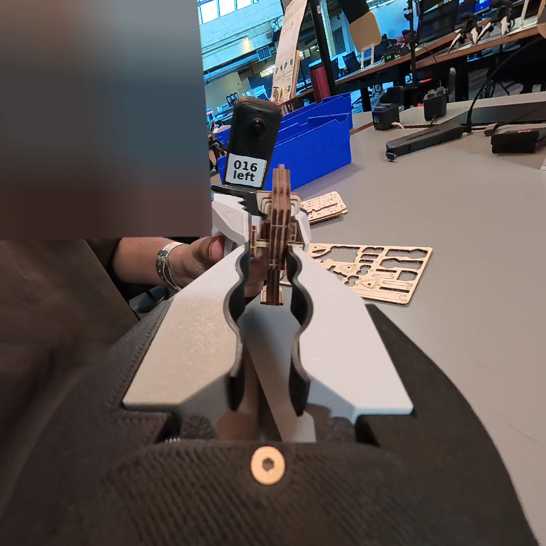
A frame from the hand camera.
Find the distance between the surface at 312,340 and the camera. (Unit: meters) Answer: 0.080
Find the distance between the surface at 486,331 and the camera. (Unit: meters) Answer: 0.211
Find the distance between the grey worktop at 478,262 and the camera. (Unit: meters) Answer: 0.269
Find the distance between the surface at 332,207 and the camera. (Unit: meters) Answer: 0.463
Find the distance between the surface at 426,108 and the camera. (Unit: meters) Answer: 0.697
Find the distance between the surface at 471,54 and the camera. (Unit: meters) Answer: 1.876
